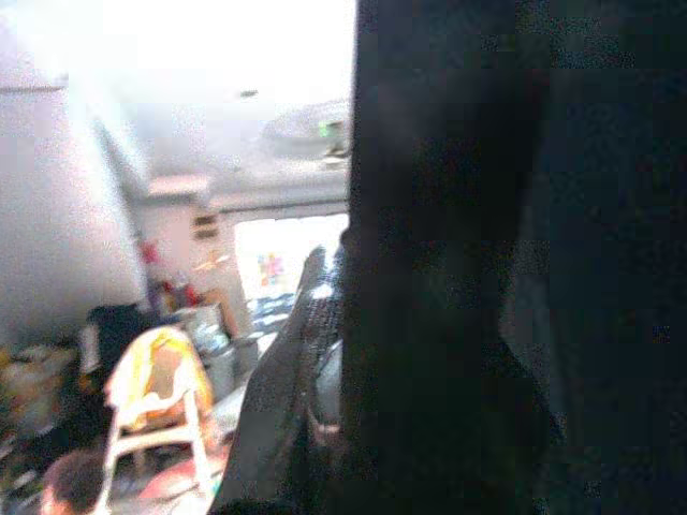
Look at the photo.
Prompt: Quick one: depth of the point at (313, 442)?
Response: About 5.6cm

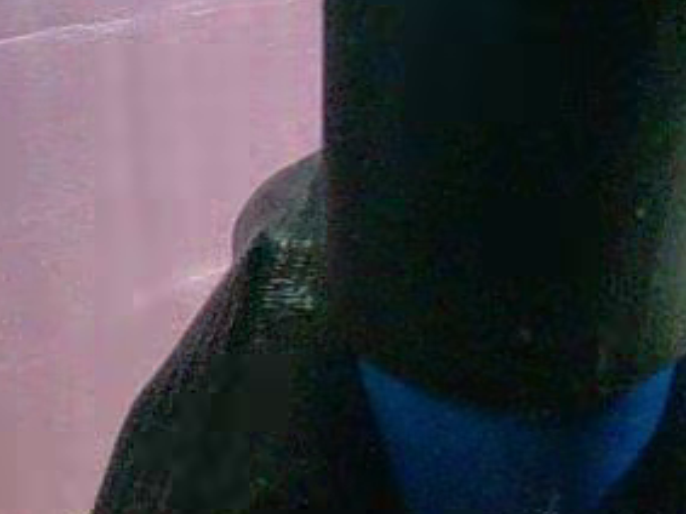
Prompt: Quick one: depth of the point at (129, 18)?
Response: About 44.5cm

